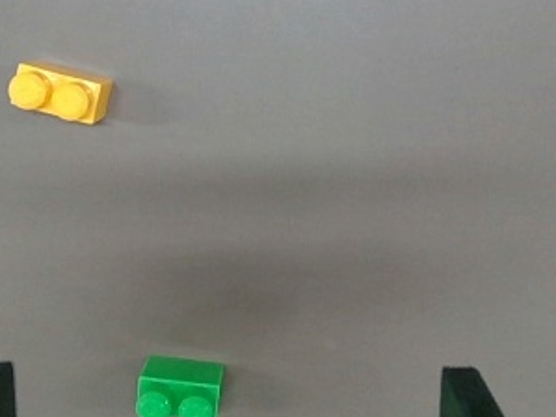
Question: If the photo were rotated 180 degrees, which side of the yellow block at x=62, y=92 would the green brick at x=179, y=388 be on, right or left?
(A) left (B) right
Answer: A

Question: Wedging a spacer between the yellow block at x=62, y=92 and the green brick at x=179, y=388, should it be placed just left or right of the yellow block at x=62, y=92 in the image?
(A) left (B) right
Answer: B

